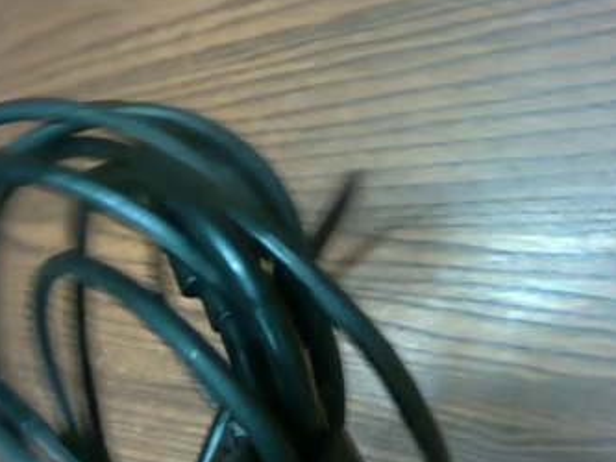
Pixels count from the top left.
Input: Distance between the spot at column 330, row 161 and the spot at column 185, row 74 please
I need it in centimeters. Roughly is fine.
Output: Around 9 centimeters
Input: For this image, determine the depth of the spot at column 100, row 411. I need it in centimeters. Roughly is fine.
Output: Around 29 centimeters
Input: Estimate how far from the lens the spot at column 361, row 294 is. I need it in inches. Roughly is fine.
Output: Around 10 inches
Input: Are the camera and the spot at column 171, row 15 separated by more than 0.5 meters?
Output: No
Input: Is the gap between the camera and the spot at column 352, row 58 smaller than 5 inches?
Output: No
